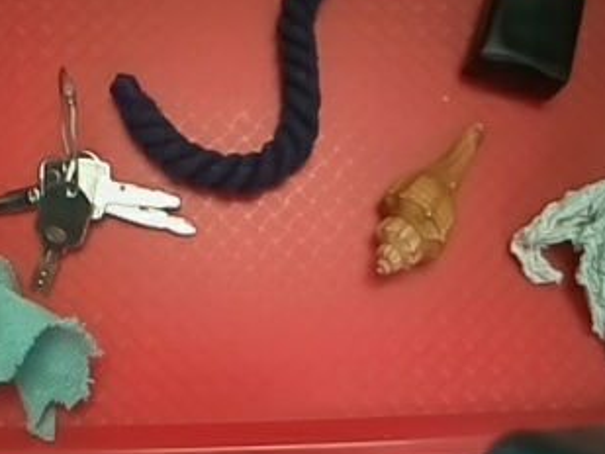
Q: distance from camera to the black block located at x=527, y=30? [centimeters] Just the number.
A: 29.2
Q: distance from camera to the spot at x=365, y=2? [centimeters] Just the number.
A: 30.9
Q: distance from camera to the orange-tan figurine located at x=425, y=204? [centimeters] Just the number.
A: 28.0
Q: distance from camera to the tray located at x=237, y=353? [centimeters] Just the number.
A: 27.5
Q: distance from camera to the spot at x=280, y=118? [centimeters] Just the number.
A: 28.9
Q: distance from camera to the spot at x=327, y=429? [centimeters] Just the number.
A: 27.0
